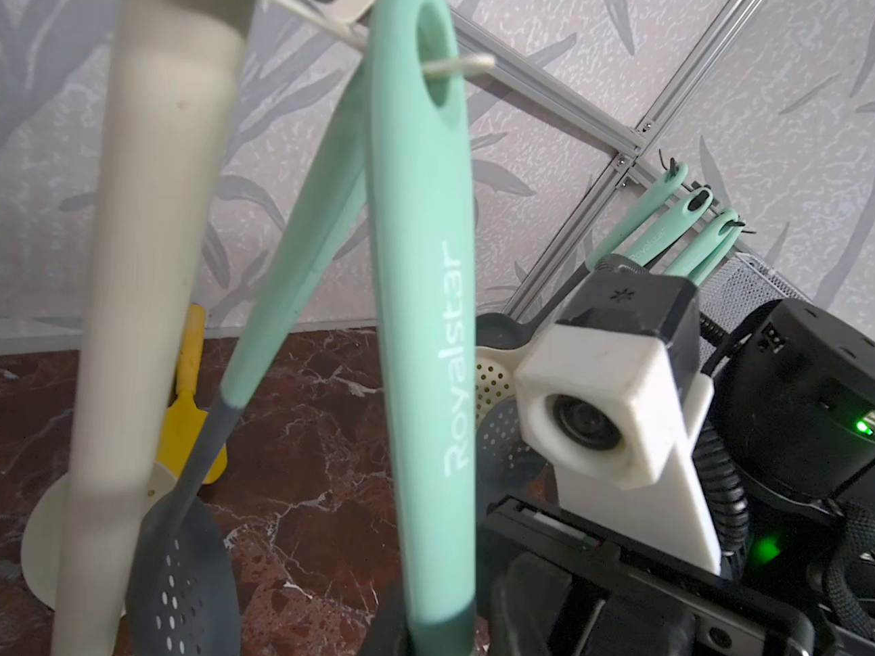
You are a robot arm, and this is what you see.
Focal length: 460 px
up or down, tool frame, gripper line to the teal handle at pixel column 418, row 149, how far
Measure in mm. No need to be exact. Tell me briefly.
Shift 82 millimeters up to line up.
Need depth of the teal handle at pixel column 418, row 149 from the camera. Measure in mm. No need to be exact. Tell me briefly.
Roughly 58 millimeters.
